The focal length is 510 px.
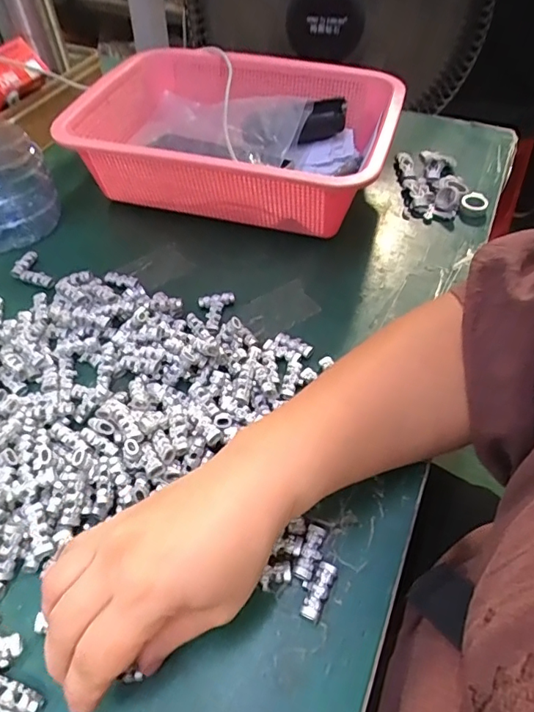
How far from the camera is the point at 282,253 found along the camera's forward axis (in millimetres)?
466

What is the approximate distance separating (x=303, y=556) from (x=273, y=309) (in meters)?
0.203

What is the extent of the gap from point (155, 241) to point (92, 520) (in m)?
0.269

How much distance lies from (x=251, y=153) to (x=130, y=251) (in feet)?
0.482

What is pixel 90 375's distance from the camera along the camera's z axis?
37.9 cm

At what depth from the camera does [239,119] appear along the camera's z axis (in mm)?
522

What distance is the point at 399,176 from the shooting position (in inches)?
21.31

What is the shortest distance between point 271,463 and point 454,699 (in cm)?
14.5

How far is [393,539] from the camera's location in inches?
11.78

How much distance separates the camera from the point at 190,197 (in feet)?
1.538

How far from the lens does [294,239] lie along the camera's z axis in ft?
1.570

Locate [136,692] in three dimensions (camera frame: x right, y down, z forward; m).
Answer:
(-0.064, 0.166, 0.251)

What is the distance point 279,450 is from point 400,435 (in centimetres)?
7.0

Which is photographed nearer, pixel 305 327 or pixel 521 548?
pixel 521 548

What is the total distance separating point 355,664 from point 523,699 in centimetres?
9.8

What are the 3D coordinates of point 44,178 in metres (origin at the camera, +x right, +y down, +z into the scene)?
(-0.208, -0.166, 0.477)

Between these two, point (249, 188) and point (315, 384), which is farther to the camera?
point (249, 188)

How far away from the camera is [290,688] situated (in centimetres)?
25.3

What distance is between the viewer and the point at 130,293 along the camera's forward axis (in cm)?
41.7

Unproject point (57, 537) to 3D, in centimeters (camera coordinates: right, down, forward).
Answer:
(-11.9, 10.3, 28.9)

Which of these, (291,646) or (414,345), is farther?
(414,345)

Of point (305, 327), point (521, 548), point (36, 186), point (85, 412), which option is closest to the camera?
point (521, 548)

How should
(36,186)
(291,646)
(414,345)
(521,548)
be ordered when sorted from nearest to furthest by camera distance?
(521,548) < (291,646) < (414,345) < (36,186)
